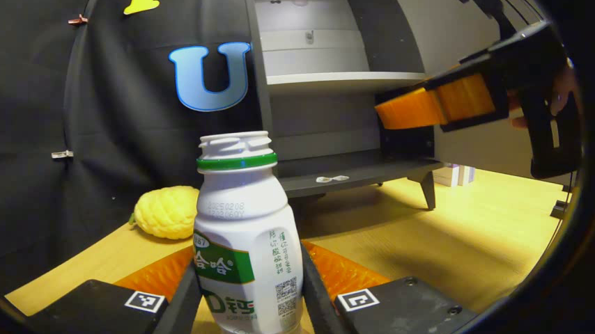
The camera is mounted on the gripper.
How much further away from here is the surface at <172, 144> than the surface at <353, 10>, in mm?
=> Something like 152 millimeters.
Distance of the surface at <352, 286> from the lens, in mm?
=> It's roughly 96 millimeters from the lens.
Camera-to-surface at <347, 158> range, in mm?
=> Roughly 589 millimeters from the viewpoint.
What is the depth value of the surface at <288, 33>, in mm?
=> The surface at <288, 33> sits about 577 millimeters away.
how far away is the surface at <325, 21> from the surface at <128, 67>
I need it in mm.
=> roughly 809 millimeters
